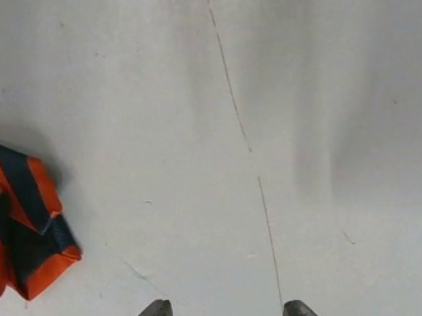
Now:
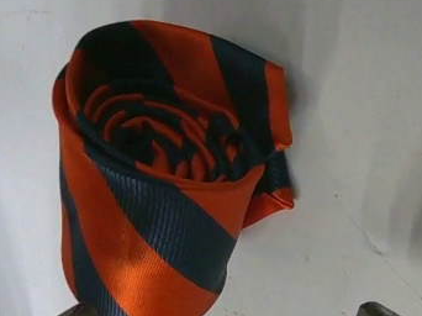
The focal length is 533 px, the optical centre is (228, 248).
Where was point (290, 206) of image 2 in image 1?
[78, 259]
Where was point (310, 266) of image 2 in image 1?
[105, 301]
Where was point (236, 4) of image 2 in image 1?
[7, 119]
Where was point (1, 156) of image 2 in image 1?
out of view
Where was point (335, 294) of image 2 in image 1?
out of view
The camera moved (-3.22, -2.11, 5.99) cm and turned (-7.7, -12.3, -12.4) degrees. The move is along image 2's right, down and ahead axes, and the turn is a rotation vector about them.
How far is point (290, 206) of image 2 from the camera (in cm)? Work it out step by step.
In image 1: (78, 259)
Lens distortion: small
Without the rotation = (78, 259) rotated by (7.7, 12.3, 12.4) degrees = (203, 169)
Parallax in x = 203 − 290 = -87 px
Pixels from centre = 203 − 228 = -25 px
Depth = (focal length × move right − pixels from centre × move ahead) / parallax = (533 × (-3.22) − (-25) × 5.99) / (-87) = (-1716.26 − (-149.75)) / (-87) = -1566.51 / (-87) = 18.0 cm
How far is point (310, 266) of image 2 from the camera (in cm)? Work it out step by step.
In image 1: (105, 301)
Lens distortion: small
Without the rotation = (105, 301) rotated by (7.7, 12.3, 12.4) degrees = (220, 214)
Parallax in x = 220 − 310 = -90 px
Pixels from centre = 220 − 228 = -8 px
Depth = (focal length × move right − pixels from centre × move ahead) / parallax = (533 × (-3.22) − (-8) × 5.99) / (-90) = (-1716.26 − (-47.92)) / (-90) = -1668.34 / (-90) = 18.5 cm
